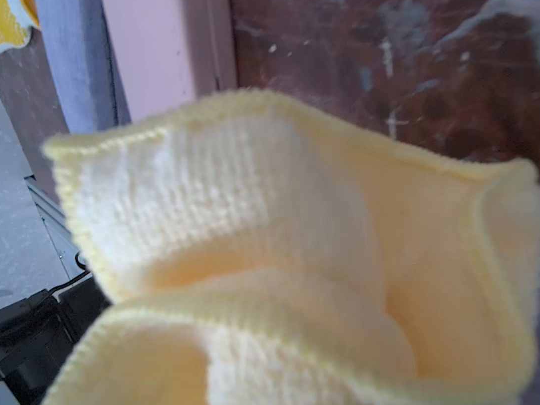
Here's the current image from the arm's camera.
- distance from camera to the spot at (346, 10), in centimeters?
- 12.6 cm
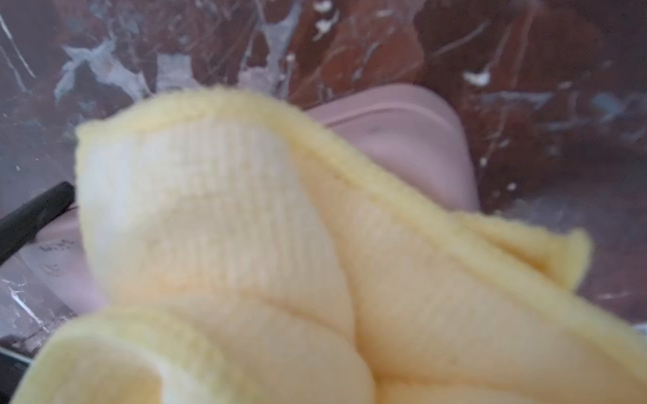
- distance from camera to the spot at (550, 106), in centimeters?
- 7.3 cm
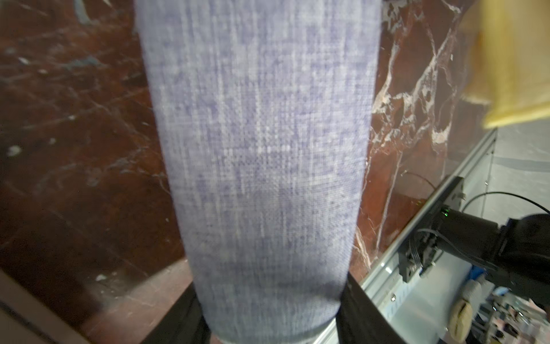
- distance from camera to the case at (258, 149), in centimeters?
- 5.5 cm
